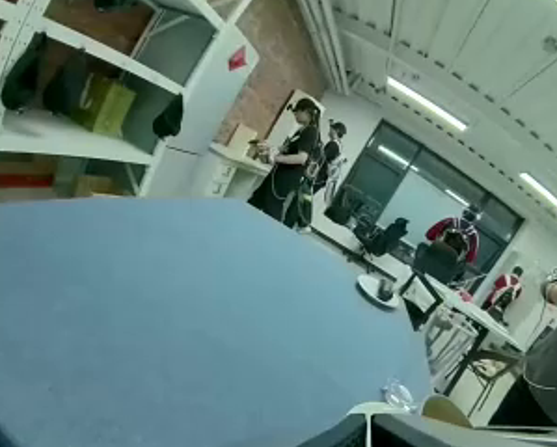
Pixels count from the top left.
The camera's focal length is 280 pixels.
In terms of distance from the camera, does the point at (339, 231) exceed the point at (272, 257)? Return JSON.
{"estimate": true}

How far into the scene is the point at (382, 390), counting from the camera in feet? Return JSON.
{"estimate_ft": 1.0}

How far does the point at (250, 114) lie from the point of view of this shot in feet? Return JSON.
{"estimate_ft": 11.5}

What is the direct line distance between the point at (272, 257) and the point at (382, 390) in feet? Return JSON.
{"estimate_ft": 1.1}

